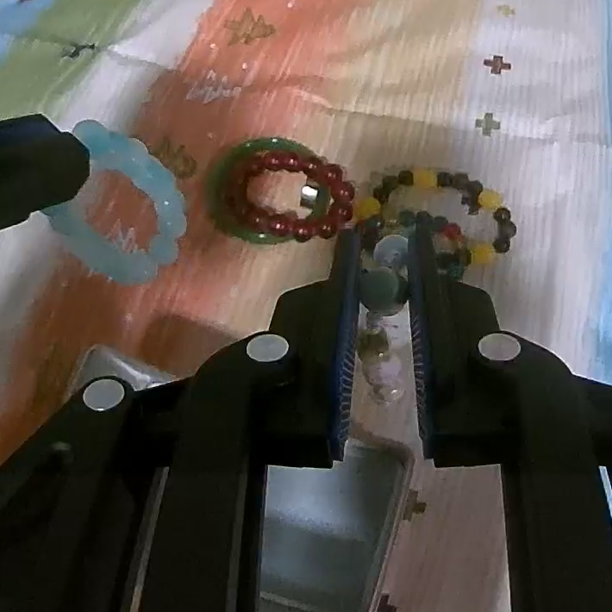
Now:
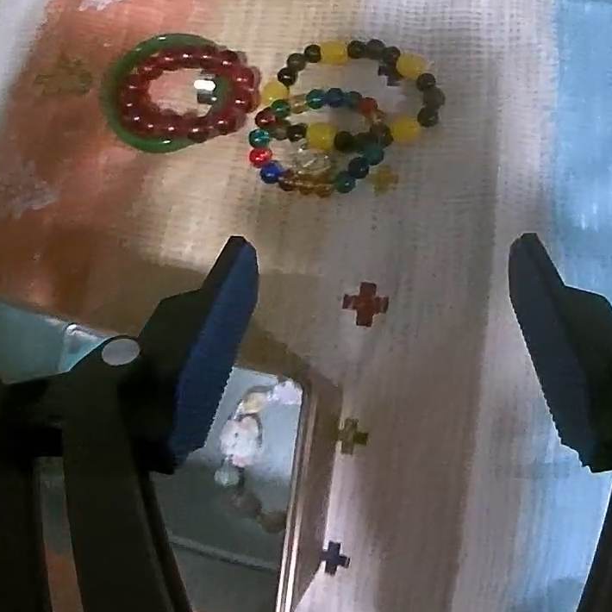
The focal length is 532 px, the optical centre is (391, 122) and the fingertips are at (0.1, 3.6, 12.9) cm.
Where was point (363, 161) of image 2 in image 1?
[445, 277]
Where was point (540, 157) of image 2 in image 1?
[591, 288]
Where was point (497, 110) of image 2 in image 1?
[559, 246]
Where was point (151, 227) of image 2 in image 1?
[247, 312]
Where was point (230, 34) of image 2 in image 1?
[330, 147]
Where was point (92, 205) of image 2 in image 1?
[189, 282]
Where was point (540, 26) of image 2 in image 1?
[600, 175]
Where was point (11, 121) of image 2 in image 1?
[110, 188]
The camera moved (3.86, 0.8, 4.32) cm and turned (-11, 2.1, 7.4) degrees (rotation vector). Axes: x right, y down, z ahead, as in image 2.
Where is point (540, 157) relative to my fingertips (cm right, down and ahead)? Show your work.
In image 1: (591, 288)
Lens distortion: too large to triangulate
Depth by eye ~ 24.1 cm
Right of the camera ~ 6.9 cm
Down from the camera ~ 1.6 cm
From the fingertips = (right, down, depth) - fingertips = (6.9, 1.6, 24.1) - (0.1, 3.6, 12.9) = (6.8, -2.0, 11.2) cm
Is that point where the fingertips would close? no
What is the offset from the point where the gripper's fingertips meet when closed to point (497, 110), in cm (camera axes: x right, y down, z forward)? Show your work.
In image 1: (559, 246)
Lens distortion: too large to triangulate
Depth by eye ~ 25.4 cm
Right of the camera = (x - centre x) * depth / focal length = (497 - 391) * 25.4 / 532 = 5.1 cm
Down from the camera = (y - centre y) * depth / focal length = (110 - 122) * 25.4 / 532 = -0.6 cm
From the fingertips = (right, down, depth) - fingertips = (5.1, -0.6, 25.4) - (0.1, 3.6, 12.9) = (5.0, -4.2, 12.5) cm
Is that point where the fingertips would close? no
